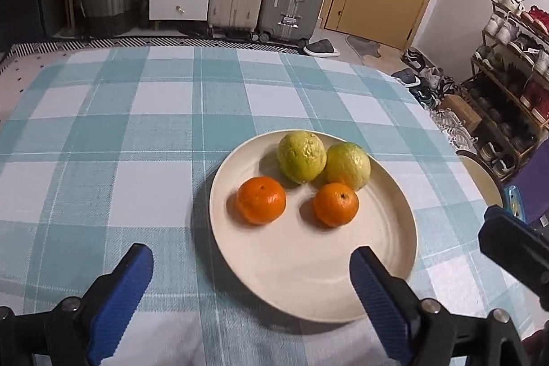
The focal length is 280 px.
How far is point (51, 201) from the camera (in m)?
0.219
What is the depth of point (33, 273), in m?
0.171
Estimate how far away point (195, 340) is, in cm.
18.1
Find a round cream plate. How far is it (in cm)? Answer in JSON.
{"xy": [292, 262], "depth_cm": 22.7}
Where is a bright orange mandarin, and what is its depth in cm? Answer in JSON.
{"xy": [259, 196], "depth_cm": 23.8}
